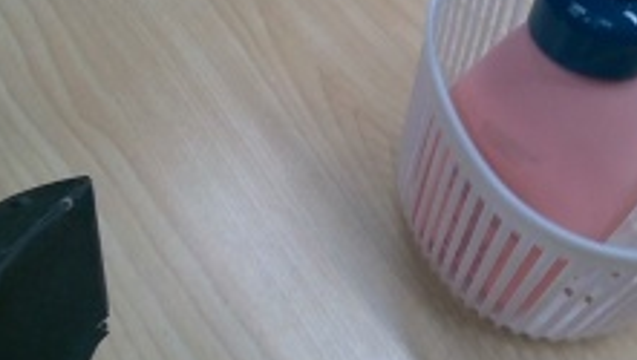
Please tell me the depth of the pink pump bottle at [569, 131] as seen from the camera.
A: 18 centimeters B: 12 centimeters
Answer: A
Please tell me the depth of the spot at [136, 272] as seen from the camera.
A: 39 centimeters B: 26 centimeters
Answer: B
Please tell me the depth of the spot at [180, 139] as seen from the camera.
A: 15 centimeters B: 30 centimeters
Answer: B
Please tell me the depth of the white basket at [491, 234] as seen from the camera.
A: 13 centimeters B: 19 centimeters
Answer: B
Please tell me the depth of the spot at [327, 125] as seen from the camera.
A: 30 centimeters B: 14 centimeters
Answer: A
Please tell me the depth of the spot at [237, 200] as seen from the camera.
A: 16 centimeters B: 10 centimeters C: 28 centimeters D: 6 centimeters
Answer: C
